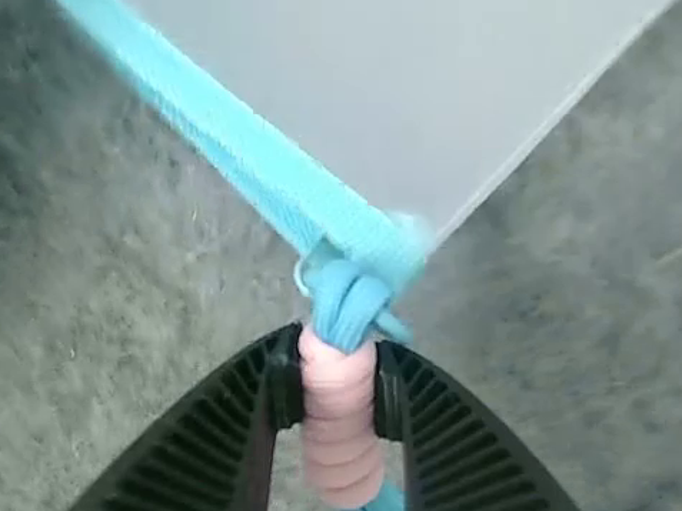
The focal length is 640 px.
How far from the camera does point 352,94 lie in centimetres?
21.6

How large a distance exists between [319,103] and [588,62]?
9.7 centimetres

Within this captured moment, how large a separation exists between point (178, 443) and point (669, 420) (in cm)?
20.2

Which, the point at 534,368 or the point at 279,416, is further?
the point at 534,368

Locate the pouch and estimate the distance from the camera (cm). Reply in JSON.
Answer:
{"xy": [396, 53], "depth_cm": 21.7}

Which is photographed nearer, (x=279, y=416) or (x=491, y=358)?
(x=279, y=416)

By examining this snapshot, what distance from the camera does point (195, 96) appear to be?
0.509ft

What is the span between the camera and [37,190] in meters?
0.209

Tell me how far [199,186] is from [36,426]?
9.2cm

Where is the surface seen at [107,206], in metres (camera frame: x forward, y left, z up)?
(0.212, 0.074, 0.016)

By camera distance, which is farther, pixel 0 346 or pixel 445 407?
pixel 0 346

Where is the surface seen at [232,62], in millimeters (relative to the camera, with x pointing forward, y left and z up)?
(212, 35, 63)

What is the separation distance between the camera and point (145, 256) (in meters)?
0.213

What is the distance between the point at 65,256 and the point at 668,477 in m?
0.225

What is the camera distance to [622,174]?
22.8 centimetres

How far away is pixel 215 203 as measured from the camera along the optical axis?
215mm

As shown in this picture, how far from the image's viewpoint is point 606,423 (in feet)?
0.756

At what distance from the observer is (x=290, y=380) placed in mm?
115
